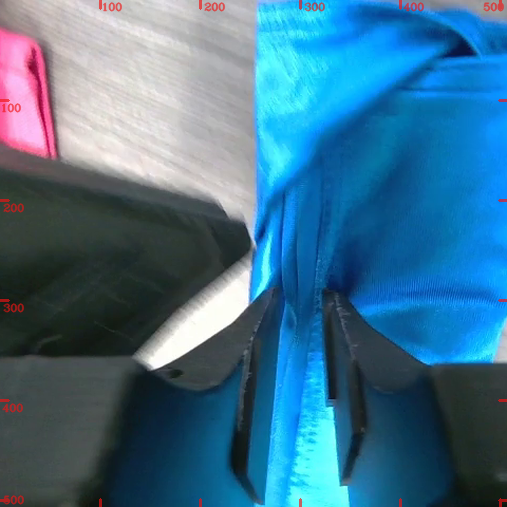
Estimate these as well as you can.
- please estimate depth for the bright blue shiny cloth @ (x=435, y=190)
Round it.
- 0.12 meters
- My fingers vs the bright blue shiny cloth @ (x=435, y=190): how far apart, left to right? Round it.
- right: 0.04 meters
